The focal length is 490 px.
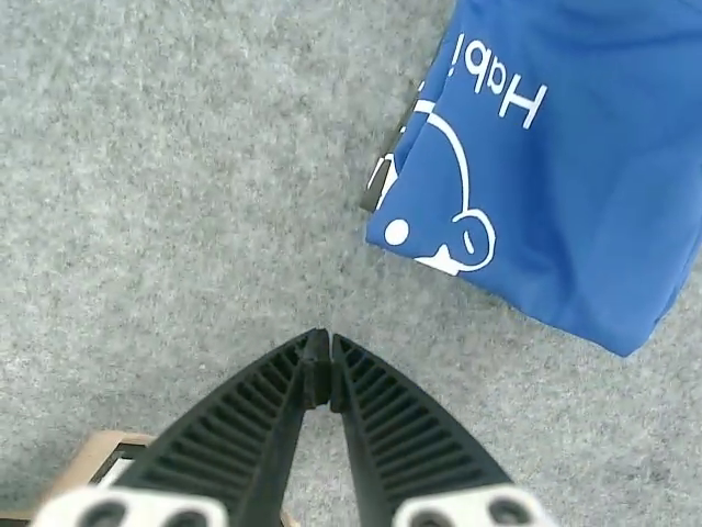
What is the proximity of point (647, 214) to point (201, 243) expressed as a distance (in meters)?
0.20

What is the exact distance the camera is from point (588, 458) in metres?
0.30

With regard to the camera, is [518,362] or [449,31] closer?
[449,31]

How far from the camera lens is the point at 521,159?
0.23 meters

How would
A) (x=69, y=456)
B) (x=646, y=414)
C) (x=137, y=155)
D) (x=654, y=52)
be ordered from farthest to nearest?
1. (x=646, y=414)
2. (x=69, y=456)
3. (x=137, y=155)
4. (x=654, y=52)

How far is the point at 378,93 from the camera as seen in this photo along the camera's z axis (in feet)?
0.78

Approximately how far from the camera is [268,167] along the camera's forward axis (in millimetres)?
240

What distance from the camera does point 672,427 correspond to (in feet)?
0.98

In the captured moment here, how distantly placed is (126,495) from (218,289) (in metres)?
0.18

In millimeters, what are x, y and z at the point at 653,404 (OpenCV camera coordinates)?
(173, 83, 295)

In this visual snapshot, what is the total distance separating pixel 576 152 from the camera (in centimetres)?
21.9

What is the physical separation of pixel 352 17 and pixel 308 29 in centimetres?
2.1

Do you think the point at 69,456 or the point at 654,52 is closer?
the point at 654,52

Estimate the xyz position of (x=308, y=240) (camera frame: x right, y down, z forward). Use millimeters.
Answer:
(-27, -12, 250)

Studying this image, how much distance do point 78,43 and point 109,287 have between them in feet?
0.37

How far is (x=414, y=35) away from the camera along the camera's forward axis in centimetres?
23.4

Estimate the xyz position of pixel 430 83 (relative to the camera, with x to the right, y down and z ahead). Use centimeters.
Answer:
(3.1, -8.0, 22.1)

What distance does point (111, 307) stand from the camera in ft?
0.81

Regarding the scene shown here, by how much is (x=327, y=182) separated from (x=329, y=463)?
156 millimetres

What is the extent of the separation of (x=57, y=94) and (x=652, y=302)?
0.928ft

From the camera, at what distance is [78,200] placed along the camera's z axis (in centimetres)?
23.4

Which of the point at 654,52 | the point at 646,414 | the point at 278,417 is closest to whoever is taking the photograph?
the point at 278,417

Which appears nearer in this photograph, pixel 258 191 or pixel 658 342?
pixel 258 191
